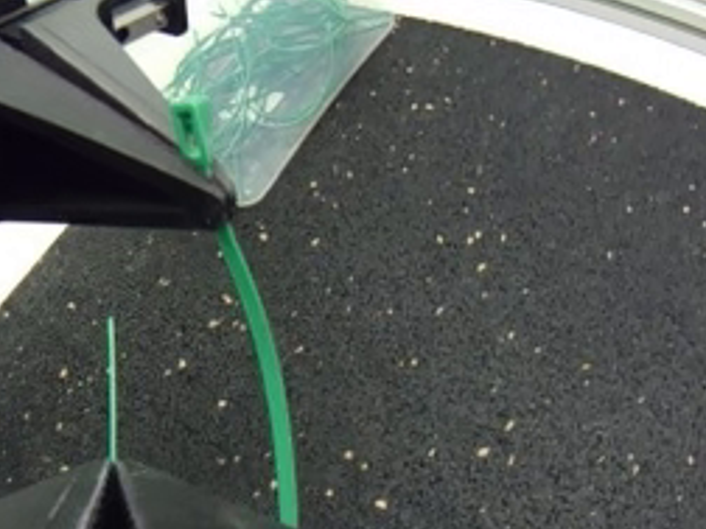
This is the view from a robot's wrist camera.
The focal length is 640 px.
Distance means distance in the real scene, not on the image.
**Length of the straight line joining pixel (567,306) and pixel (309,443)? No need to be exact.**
17 cm

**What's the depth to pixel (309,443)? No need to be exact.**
34 cm

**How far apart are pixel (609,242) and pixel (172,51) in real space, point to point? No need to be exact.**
27 cm

